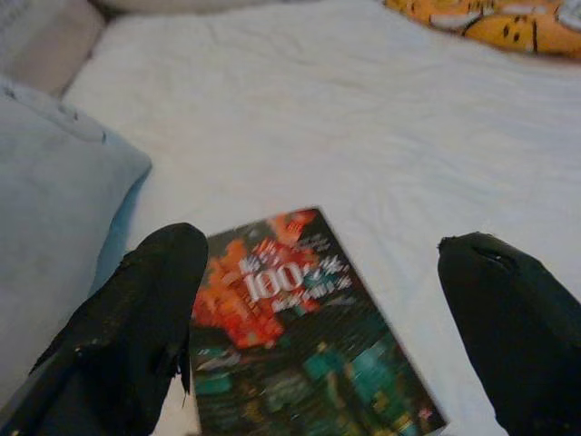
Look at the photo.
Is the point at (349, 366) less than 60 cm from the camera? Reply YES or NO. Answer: YES
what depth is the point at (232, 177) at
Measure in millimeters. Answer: Somewhere near 439 mm.
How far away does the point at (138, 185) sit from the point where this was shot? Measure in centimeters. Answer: It's roughly 42.7 cm from the lens.
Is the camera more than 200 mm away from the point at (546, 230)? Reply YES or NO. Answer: YES
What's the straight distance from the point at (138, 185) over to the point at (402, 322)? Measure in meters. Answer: Approximately 0.318 m.
